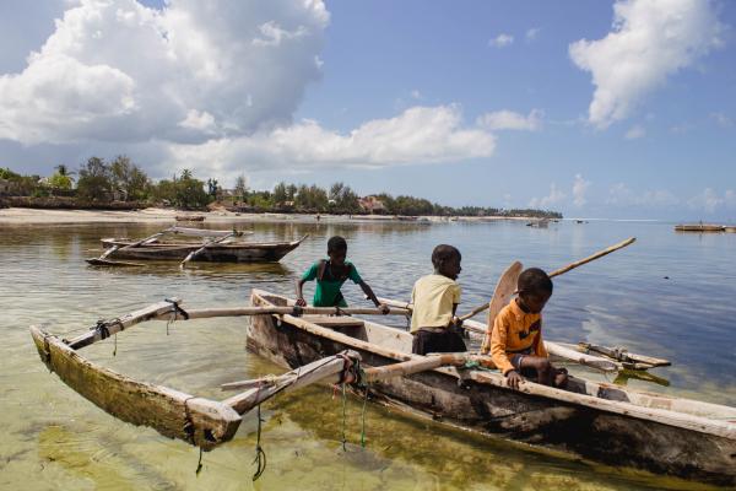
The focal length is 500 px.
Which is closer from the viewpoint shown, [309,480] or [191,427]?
[191,427]

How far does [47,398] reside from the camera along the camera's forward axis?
5.49 metres

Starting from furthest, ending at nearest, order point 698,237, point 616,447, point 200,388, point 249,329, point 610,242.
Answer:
1. point 698,237
2. point 610,242
3. point 249,329
4. point 200,388
5. point 616,447

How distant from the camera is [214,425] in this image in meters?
3.13

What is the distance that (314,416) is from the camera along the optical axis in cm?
546

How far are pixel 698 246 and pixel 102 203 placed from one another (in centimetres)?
7014

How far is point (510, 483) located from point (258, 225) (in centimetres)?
6343

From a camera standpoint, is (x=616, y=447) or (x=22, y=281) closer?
(x=616, y=447)

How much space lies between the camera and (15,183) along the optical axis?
65.4 m

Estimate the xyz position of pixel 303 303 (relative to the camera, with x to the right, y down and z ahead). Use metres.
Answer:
(-0.90, 0.81, 6.93)

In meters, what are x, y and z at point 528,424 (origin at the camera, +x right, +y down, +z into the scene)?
(1.45, 1.62, 4.50)

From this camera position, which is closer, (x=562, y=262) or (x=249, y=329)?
(x=249, y=329)

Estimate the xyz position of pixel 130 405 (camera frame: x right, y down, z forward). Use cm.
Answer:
(-184, 124, 385)

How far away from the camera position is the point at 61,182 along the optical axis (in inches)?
2985

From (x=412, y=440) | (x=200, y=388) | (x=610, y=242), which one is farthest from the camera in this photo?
(x=610, y=242)

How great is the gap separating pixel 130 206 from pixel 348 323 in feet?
236

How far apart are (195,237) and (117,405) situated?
3161cm

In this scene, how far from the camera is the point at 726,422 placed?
365cm

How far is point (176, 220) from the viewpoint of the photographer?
206 feet

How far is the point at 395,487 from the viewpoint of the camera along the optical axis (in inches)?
162

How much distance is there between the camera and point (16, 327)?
8.49 m

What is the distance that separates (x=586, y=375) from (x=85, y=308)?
9706mm

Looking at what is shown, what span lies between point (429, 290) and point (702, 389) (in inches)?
184
